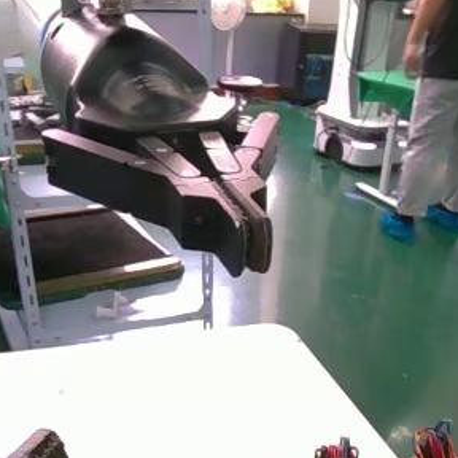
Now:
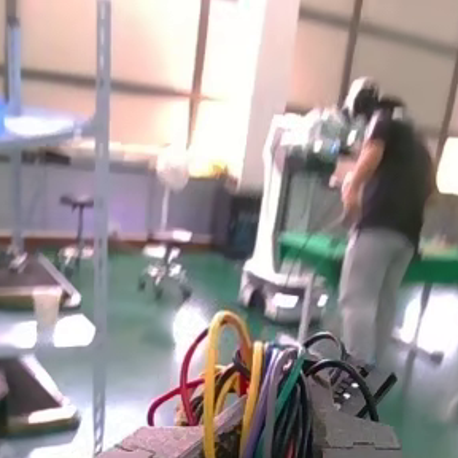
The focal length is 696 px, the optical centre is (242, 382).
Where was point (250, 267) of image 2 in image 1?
[325, 111]
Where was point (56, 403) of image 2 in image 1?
[159, 253]
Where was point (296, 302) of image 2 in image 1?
[376, 146]
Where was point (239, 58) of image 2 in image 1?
out of view
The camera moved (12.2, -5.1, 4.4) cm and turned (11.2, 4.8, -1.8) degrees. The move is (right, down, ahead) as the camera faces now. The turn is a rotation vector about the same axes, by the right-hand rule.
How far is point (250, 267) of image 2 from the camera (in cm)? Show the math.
Match in image 1: (325, 111)
Lens distortion: small
Corrected for the turn = (325, 111) rotated by (-11.2, -4.8, 1.8) degrees = (269, 261)
Parallax in x = 269 - 250 = 19 px
Pixels from centre = 269 - 242 = 27 px
Depth = (focal length · move right - pixels from centre · move ahead) / parallax = (696 · 12.2 - 27 · 4.4) / 19 = (8491.2 - 118.8) / 19 = 8372.4 / 19 = 440.7 cm
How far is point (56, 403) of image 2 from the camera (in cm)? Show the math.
Match in image 1: (159, 253)
Lens distortion: small
Corrected for the turn = (159, 253) rotated by (-11.2, -4.8, 1.8) degrees = (103, 386)
Parallax in x = 103 - 56 = 47 px
Pixels from centre = 103 - 242 = -139 px
Depth = (focal length · move right - pixels from centre · move ahead) / parallax = (696 · 12.2 - (-139) · 4.4) / 47 = (8491.2 - (-611.6)) / 47 = 9102.8 / 47 = 193.7 cm
